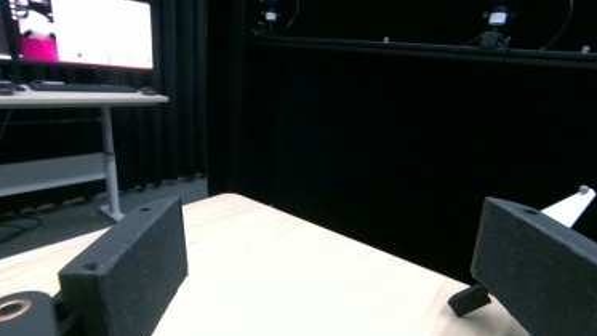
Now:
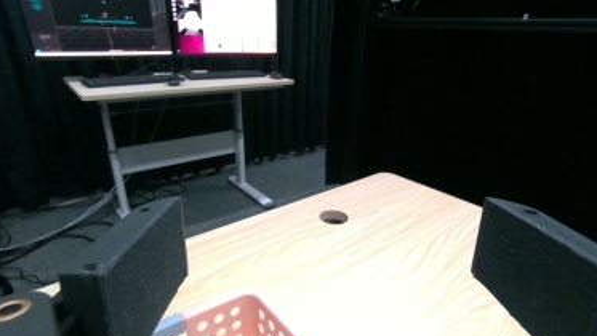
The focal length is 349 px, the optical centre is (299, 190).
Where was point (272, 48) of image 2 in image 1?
[148, 63]
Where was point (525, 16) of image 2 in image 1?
[386, 40]
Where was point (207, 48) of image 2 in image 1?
[61, 57]
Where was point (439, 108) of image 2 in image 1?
[318, 128]
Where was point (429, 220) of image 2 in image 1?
[261, 247]
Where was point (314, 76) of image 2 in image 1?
[203, 97]
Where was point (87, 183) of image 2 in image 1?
out of view
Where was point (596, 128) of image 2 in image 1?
[452, 147]
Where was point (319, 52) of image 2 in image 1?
[207, 72]
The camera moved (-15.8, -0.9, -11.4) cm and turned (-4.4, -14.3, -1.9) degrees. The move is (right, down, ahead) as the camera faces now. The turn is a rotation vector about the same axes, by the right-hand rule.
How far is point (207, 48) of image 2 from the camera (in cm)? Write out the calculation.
In image 1: (61, 57)
Lens distortion: small
Without the rotation = (61, 57) rotated by (4.4, 14.3, 1.9) degrees = (171, 38)
Shift in x = 171 - 207 = -36 px
Pixels from centre = 171 - 299 = -128 px
Depth = (focal length · move right - pixels from centre · move ahead) / shift = (349 · (-15.8) - (-128) · (-11.4)) / (-36) = (-5514.2 - 1459.2) / (-36) = -6973.4 / (-36) = 193.7 cm
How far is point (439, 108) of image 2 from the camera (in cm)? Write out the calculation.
In image 1: (318, 128)
Lens distortion: small
Without the rotation = (318, 128) rotated by (4.4, 14.3, 1.9) degrees = (412, 98)
Shift in x = 412 - 439 = -27 px
Pixels from centre = 412 - 299 = 113 px
Depth = (focal length · move right - pixels from centre · move ahead) / shift = (349 · (-15.8) - 113 · (-11.4)) / (-27) = (-5514.2 - (-1288.2)) / (-27) = -4226 / (-27) = 156.5 cm
